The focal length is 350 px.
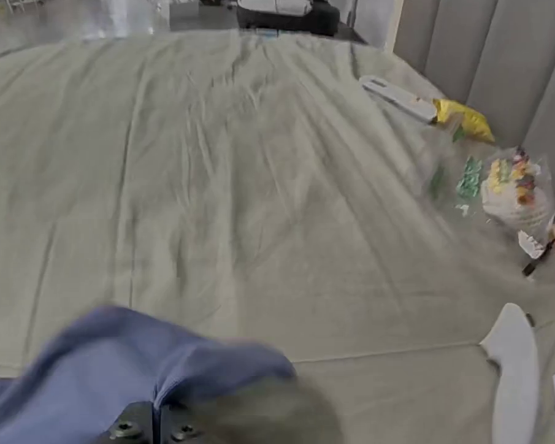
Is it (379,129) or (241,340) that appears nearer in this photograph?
(241,340)

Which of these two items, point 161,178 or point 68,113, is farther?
point 68,113

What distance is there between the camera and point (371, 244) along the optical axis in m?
0.322

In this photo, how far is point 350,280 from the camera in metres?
0.288

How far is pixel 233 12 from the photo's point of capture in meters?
3.054

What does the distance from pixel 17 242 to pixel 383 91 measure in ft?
1.979

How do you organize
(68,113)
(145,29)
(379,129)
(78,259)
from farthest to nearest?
1. (145,29)
2. (379,129)
3. (68,113)
4. (78,259)

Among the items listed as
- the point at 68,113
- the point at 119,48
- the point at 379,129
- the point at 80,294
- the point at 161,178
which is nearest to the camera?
the point at 80,294

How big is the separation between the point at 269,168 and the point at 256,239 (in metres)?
0.104

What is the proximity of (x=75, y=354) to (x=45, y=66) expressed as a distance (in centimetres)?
60.0

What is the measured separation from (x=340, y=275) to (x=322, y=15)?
2397mm

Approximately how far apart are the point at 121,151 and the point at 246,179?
14.2 centimetres

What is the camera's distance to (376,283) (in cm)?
29.3

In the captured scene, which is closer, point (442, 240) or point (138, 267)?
point (138, 267)

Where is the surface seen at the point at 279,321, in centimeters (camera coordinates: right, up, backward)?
(0.4, -7.1, -24.8)

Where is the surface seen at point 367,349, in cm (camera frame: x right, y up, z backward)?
(7.2, -9.1, -24.9)

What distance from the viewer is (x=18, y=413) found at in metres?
0.140

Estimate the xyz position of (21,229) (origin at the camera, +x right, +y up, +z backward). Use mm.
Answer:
(-222, -2, -248)

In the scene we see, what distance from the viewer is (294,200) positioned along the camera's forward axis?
1.122ft

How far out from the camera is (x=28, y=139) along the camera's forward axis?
344mm

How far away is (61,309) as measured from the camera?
209 millimetres

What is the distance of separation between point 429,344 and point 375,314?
54 millimetres

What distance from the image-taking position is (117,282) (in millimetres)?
237
